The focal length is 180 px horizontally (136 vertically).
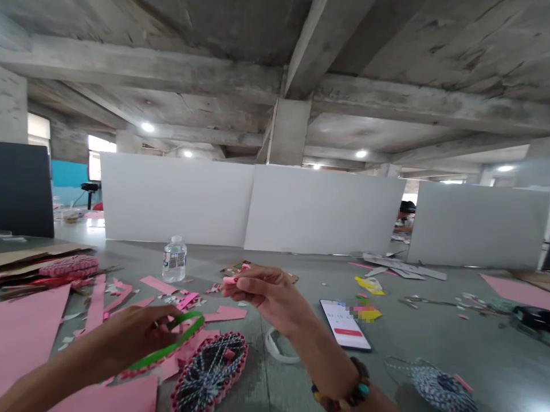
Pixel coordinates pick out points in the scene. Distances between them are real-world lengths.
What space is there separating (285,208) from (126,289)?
74.8 cm

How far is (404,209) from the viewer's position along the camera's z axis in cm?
282.6

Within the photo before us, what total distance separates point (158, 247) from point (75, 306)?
433mm

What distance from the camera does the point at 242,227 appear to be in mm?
978

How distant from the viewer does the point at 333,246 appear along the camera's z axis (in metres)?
1.092

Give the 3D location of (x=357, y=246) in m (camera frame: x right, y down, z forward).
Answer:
(0.485, 0.325, 1.140)

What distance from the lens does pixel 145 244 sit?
884 millimetres

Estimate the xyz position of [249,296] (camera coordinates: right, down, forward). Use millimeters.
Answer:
(-37, 168, 250)

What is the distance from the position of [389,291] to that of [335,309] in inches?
12.79

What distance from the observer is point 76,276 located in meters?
0.552

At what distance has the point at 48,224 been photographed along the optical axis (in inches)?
36.92

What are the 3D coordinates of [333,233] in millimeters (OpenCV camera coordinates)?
(327, 207, 1064)

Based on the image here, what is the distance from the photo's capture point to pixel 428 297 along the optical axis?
0.748 metres

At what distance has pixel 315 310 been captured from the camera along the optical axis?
53.4 cm

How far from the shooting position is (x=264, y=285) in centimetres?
21.0
